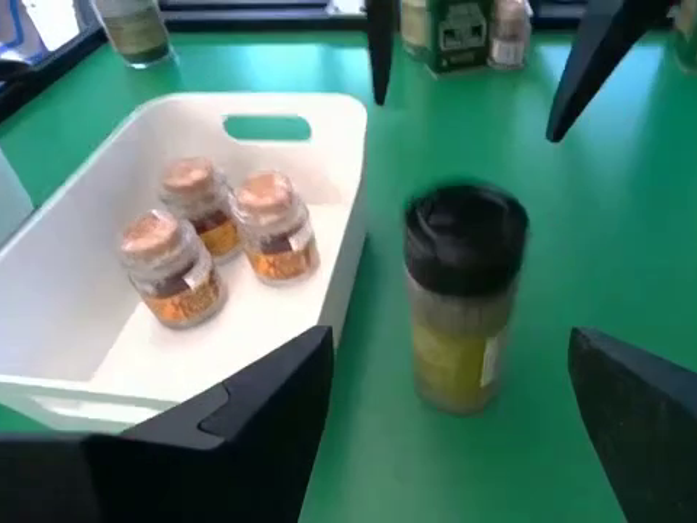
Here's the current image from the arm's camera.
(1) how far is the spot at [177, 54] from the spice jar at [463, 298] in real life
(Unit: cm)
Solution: Around 52.8 cm.
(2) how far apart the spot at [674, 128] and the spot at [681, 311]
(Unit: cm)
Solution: About 19.4 cm apart.
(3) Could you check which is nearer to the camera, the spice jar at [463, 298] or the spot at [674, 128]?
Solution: The spice jar at [463, 298] is nearer the lens.
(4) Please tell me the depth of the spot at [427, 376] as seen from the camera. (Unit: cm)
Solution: Close to 20.7 cm.
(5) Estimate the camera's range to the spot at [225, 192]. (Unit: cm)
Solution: Looks like 28.5 cm.
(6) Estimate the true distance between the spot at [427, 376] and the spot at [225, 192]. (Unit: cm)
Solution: 16.1 cm or so.
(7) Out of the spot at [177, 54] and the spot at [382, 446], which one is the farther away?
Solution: It's the spot at [177, 54].
